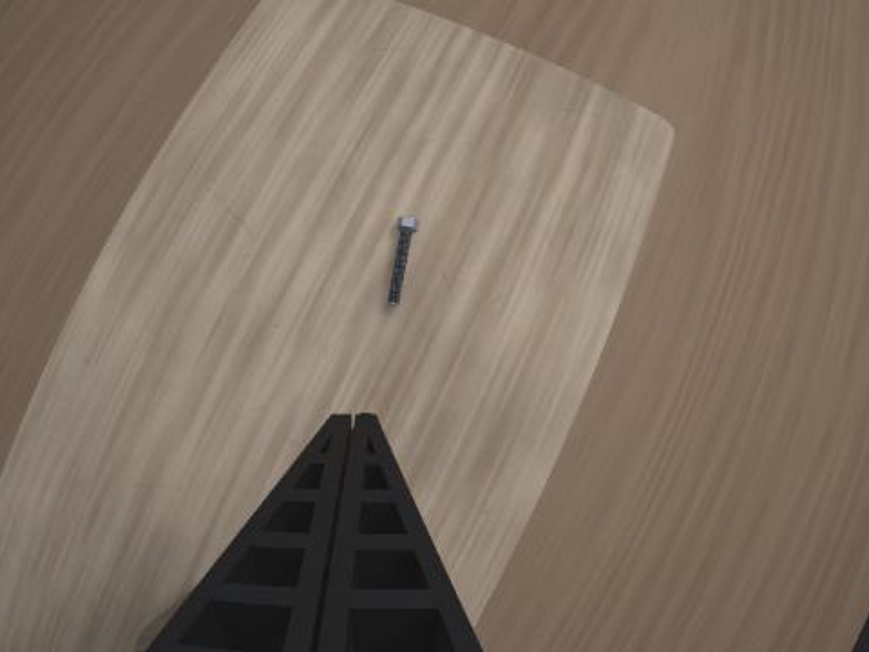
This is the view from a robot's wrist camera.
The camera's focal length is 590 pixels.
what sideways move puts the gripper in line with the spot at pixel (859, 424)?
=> Right: 23.6 centimeters.
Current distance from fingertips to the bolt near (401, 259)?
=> About 12.4 centimeters.
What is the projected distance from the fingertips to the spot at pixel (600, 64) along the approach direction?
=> About 18.9 centimeters.
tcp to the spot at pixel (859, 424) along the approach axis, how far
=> About 8.9 centimeters.
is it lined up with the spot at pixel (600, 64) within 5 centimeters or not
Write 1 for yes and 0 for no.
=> 0
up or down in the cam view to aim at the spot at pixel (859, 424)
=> Down.
